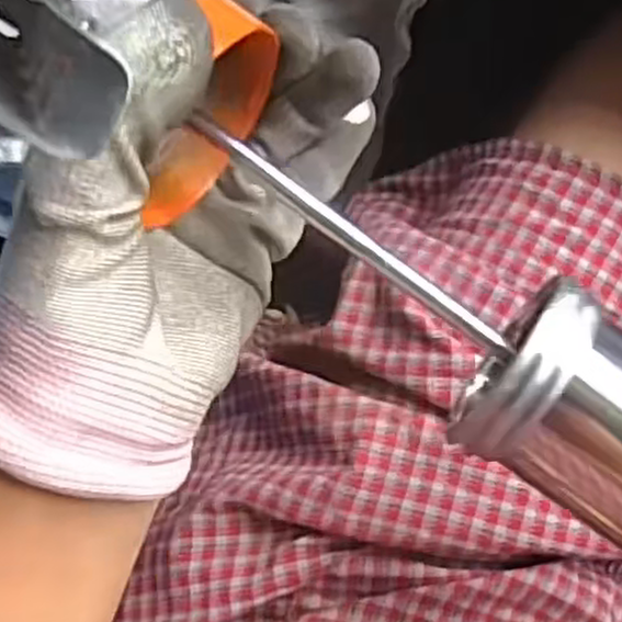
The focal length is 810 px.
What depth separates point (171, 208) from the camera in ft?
0.837

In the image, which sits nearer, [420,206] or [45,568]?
[45,568]

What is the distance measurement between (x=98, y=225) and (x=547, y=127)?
245 mm

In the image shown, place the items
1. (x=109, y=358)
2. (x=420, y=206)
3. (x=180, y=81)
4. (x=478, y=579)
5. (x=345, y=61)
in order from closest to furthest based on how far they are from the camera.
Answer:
1. (x=180, y=81)
2. (x=109, y=358)
3. (x=345, y=61)
4. (x=478, y=579)
5. (x=420, y=206)

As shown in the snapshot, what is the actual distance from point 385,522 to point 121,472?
0.460 ft

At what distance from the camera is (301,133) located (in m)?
0.259

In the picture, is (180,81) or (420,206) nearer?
(180,81)

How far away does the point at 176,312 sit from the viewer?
0.241 metres

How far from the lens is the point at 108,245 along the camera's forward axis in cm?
20.4

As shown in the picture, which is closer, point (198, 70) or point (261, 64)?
point (198, 70)

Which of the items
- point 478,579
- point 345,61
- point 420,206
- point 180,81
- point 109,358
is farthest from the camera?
point 420,206

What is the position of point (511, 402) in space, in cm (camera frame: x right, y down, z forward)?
(5.2, 2.4, 20.5)

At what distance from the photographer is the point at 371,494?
0.339 m

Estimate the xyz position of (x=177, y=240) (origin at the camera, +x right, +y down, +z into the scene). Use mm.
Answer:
(-37, -19, 248)

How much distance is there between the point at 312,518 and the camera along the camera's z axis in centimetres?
33.8

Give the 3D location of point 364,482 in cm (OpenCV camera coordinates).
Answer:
(2.3, 7.3, 33.9)

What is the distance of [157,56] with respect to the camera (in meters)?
0.191

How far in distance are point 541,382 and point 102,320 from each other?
0.110m

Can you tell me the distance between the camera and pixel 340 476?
33.9 centimetres

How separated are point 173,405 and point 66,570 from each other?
0.058m

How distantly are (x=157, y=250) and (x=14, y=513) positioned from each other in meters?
0.081

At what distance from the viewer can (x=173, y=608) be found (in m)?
0.351
